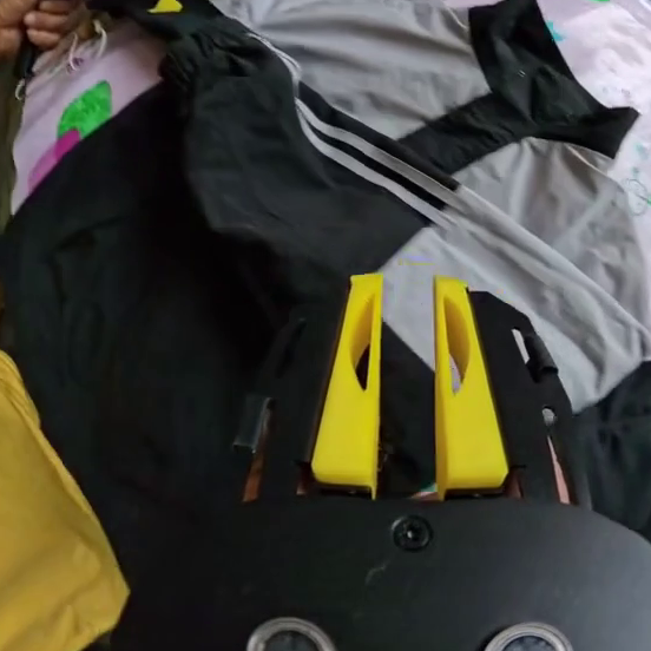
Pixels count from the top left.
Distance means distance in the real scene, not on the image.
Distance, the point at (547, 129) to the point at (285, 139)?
About 11.0 inches.
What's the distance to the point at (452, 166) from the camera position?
11.0 inches, roughly.
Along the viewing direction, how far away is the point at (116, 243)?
Approximately 14.3 inches.
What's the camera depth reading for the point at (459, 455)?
Its depth is about 2.4 inches.
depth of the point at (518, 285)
I'd estimate 9.8 inches.
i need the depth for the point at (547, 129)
Close to 10.1 inches.
